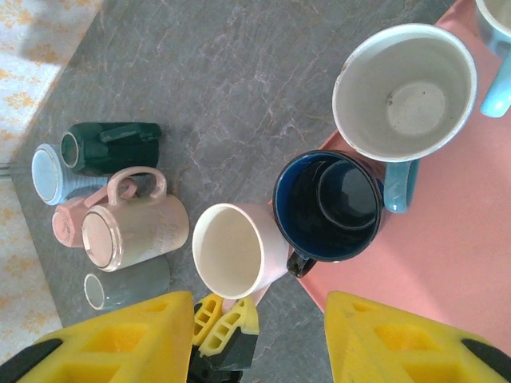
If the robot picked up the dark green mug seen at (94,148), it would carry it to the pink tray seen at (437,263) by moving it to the right in the frame.
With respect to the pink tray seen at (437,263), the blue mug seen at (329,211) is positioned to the left in the frame.
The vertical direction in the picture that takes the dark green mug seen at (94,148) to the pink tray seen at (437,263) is down.
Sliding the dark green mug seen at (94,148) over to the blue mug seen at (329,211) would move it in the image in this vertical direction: down.
